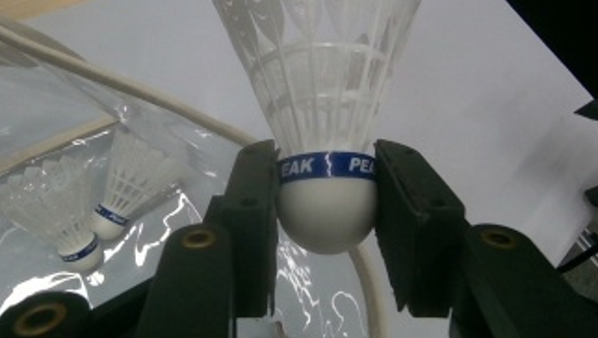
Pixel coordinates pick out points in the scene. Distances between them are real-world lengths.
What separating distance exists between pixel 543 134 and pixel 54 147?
0.55m

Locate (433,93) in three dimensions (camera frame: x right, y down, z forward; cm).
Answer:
(16.0, -9.0, 48.1)

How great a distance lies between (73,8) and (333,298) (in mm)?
355

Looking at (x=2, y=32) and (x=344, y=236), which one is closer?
(x=344, y=236)

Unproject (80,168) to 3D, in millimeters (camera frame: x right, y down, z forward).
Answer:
(-164, -1, 297)

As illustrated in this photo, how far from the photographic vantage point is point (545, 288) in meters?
0.06

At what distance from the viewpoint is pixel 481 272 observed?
6.4cm

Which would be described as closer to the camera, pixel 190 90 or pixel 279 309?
pixel 279 309

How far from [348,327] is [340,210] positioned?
0.30 meters

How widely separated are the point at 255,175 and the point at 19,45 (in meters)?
0.13

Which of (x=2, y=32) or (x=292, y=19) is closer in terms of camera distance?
(x=292, y=19)

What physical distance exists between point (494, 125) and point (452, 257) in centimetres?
47.6

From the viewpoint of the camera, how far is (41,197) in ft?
0.86

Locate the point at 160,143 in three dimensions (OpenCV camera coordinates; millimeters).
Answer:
(-122, -22, 350)

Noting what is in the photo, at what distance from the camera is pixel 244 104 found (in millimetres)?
390

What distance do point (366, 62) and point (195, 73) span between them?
1.042ft

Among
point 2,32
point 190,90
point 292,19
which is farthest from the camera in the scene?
point 190,90

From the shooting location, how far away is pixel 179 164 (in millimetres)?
350

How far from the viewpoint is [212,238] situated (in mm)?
70

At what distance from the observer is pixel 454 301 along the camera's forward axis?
78 millimetres

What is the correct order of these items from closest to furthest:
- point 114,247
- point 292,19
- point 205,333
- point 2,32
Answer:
point 205,333 → point 292,19 → point 2,32 → point 114,247

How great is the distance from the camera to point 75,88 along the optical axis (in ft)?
1.09

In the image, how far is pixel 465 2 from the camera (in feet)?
1.81
